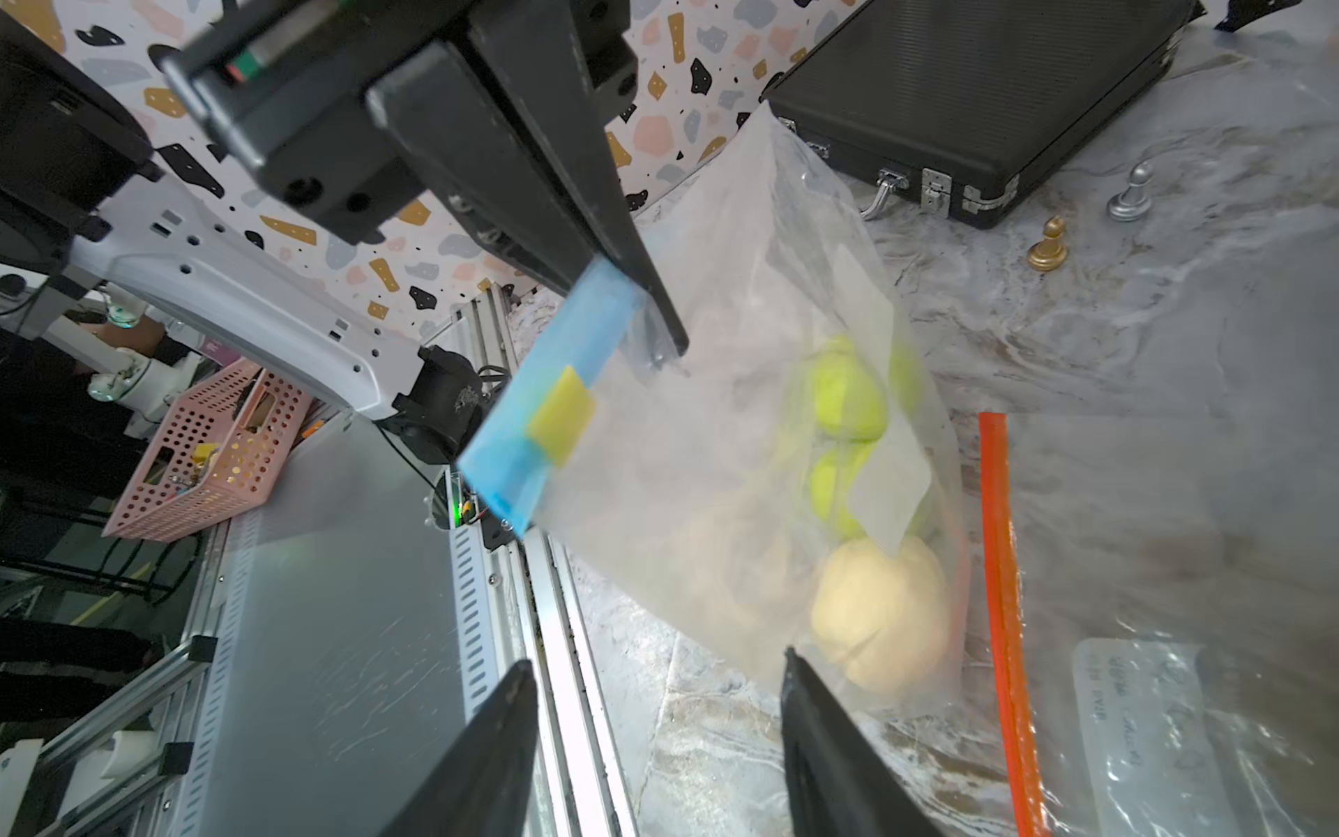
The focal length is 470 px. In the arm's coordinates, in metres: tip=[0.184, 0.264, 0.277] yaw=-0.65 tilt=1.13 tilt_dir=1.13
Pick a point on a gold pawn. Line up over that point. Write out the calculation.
Gold pawn: pixel (1048, 246)
Where the gripper would land: (833, 746)
Offset right in the image ≈ 0.225 m
Offset up in the image ≈ 0.297 m
Image right, in the arm's axes = (cos(yaw), sin(yaw)) = (cos(-0.65), sin(-0.65)) = (0.796, -0.605)
Image up, in the arm's axes = (-sin(yaw), cos(yaw)) = (0.605, 0.796)
Move = offset right × image right + offset up × image up = 0.225 × (0.796, -0.605) + 0.297 × (0.605, 0.796) = (0.359, 0.100) m
New position = tip + move = (0.184, 0.264) + (0.359, 0.100) = (0.543, 0.364) m
Distance to move = √(0.359² + 0.100²) = 0.373 m
Lined up before the move (within 0.02 m)? 0.373 ≥ 0.02, so no
